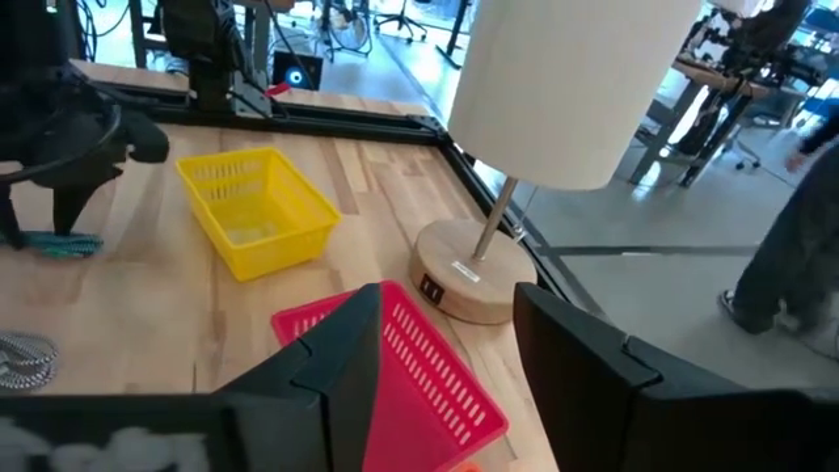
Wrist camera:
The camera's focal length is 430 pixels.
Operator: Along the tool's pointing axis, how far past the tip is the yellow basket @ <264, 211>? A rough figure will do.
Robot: 37 centimeters
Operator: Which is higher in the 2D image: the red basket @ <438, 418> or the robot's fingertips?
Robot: The robot's fingertips
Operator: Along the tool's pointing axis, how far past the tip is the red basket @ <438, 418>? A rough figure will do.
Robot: 17 centimeters
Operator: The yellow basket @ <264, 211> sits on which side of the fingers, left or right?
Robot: Left
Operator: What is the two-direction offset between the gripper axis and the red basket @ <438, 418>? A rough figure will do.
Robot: Right: 1 centimeter, then down: 20 centimeters
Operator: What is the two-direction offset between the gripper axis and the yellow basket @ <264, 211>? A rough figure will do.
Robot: Left: 19 centimeters, then down: 9 centimeters
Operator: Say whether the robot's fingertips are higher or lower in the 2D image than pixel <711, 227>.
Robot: Lower
